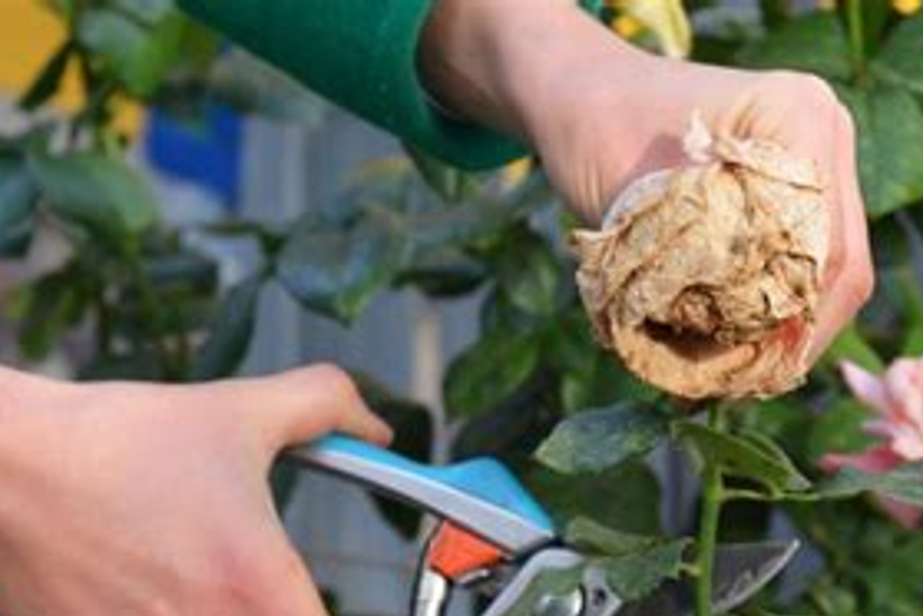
the pruning shears distance from viewpoint (mm): 927
the rose stem located at x=706, y=567 distance from lens (mm): 950
distance from camera to the dried rose head (mm): 815
camera depth of the surface at x=600, y=94 (mm): 926
the surface at x=186, y=448 camera distance (mm): 936
the surface at x=884, y=554 distance from lens (mm): 1236
distance from camera to the surface at x=157, y=495 (mm): 927
